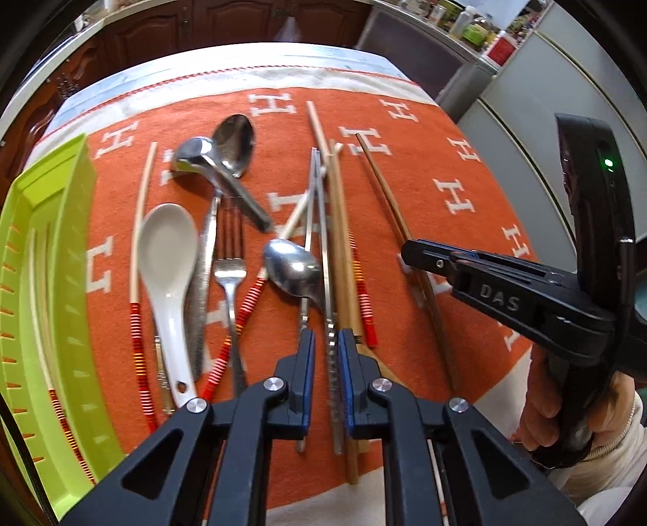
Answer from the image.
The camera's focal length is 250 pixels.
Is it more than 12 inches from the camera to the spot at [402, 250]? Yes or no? no
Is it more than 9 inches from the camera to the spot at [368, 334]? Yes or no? no
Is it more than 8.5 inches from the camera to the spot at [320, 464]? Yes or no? no
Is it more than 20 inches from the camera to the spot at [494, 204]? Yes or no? no
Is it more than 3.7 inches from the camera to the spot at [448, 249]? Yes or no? yes
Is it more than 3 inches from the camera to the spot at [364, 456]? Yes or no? yes
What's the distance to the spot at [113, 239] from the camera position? 5.4 inches
